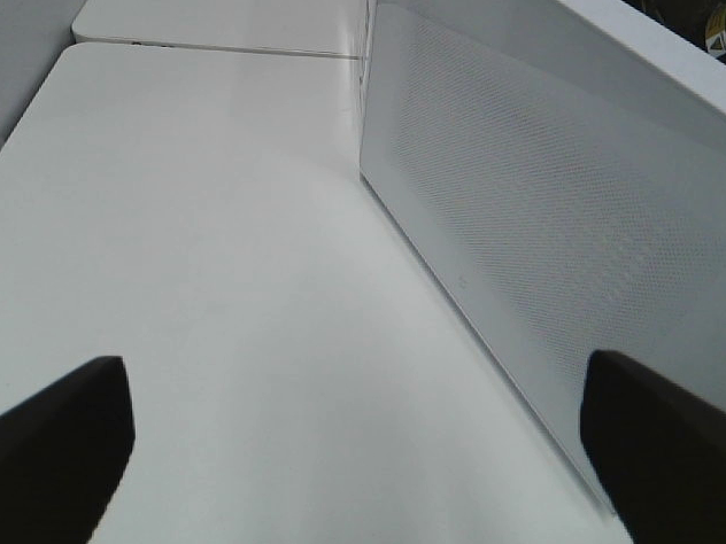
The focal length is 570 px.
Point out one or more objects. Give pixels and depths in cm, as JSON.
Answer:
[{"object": "microwave", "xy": [547, 251], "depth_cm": 32.1}]

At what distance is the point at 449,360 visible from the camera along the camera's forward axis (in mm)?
404

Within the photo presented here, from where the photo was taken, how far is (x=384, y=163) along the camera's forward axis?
47.9 cm

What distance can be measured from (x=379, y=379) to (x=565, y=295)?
139 millimetres

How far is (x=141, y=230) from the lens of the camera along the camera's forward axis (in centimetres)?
46.9

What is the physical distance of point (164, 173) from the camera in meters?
0.516

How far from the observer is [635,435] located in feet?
0.341

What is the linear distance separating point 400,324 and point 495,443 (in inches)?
4.15

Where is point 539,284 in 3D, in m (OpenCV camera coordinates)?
(0.104, 0.007, 0.336)

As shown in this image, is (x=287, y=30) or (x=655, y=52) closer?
(x=655, y=52)

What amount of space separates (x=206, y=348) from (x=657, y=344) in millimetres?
280

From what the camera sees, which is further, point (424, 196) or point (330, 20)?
point (330, 20)

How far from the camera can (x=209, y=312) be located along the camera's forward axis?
42.0 cm

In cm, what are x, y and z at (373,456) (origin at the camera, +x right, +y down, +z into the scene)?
(0.7, 11.4, 35.7)

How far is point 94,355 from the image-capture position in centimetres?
39.2

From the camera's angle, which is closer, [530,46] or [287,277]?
[530,46]

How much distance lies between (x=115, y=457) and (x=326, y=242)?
363 mm

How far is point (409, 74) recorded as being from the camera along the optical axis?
39.8 centimetres
